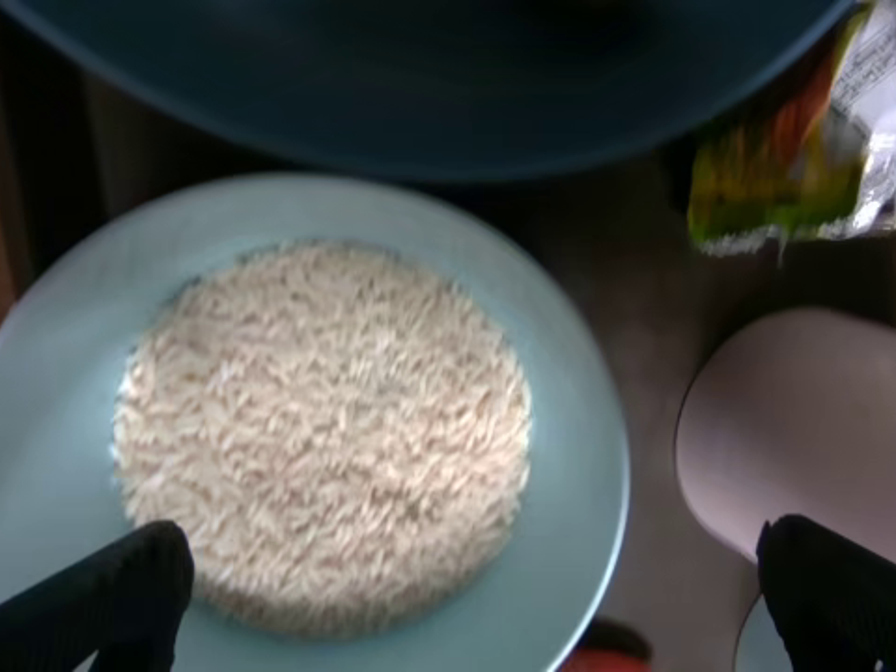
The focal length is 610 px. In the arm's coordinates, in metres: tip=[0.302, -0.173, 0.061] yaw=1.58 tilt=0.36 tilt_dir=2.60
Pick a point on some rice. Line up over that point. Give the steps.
Rice: at (325, 402)
Going straight down, the gripper lands at: (431, 448)
Error right in the image: about -0.024 m
Error up in the image: about 0.012 m
Image right, in the arm's axes = (cos(yaw), sin(yaw)) = (cos(1.58), sin(1.58)) = (-0.009, 1.000)
Image up, in the arm's axes = (-sin(yaw), cos(yaw)) = (-1.000, -0.009)
Move = error right * image right + error up * image up = -0.024 * (-0.009, 1.000) + 0.012 * (-1.000, -0.009) = (-0.012, -0.024) m
Goal = tip + move = (0.302, -0.173) + (-0.012, -0.024) = (0.290, -0.197) m
Distance to move = sqrt((-0.012)^2 + (-0.024)^2) = 0.027 m
Lined up before moving (within 0.02 m)? 0.027 >= 0.02, so no
